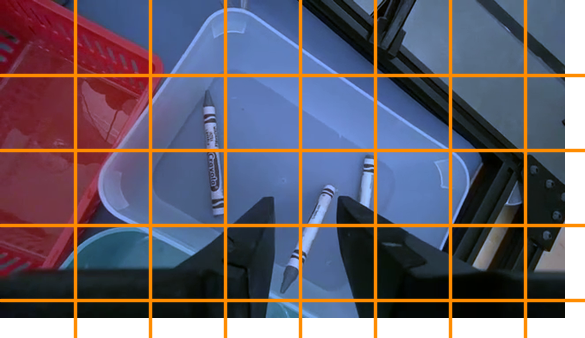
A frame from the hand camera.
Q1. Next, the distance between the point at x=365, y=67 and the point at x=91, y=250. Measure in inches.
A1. 8.9 inches

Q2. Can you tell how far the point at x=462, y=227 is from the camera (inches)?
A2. 9.1 inches

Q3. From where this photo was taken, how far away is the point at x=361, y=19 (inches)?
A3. 8.7 inches

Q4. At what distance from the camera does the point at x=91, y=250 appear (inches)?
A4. 5.9 inches

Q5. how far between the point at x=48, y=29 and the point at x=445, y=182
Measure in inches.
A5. 10.3 inches

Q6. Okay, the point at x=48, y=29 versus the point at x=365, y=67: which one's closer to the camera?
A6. The point at x=48, y=29

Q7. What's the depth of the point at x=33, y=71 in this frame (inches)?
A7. 7.3 inches

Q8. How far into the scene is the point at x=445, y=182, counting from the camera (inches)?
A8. 7.5 inches

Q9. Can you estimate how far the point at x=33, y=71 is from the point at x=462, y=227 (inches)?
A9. 13.0 inches

